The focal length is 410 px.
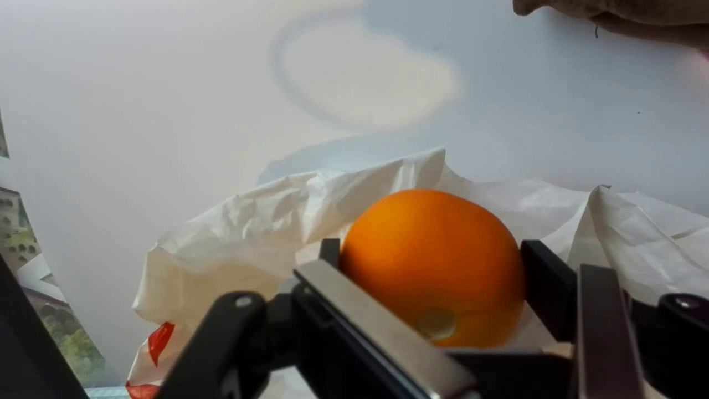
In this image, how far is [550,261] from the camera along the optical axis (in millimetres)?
146

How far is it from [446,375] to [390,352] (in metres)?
0.013

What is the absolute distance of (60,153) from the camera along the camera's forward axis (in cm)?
44.0

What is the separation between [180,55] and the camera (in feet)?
1.114

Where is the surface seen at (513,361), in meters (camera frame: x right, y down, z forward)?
(0.035, 0.036, 0.091)

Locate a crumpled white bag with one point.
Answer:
[243,216]

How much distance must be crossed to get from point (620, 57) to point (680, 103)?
1.75 inches

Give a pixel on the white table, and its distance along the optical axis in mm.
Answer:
(139, 100), 374 mm

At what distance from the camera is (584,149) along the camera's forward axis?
0.879 ft

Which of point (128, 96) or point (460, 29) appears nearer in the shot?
point (460, 29)

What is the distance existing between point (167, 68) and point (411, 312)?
0.318 m

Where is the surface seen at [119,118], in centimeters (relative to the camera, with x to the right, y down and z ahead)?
(-22.7, -8.0, 39.1)

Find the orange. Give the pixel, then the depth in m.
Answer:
[426, 239], 0.142 m

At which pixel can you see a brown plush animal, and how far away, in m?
[637,17], 0.198 m

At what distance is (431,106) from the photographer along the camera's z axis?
289mm

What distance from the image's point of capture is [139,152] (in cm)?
40.2

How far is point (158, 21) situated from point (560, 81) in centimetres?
30.9

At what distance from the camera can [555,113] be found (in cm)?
26.5

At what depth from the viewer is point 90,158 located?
1.406 ft

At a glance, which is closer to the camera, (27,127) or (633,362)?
(633,362)

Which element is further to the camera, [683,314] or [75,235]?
[75,235]
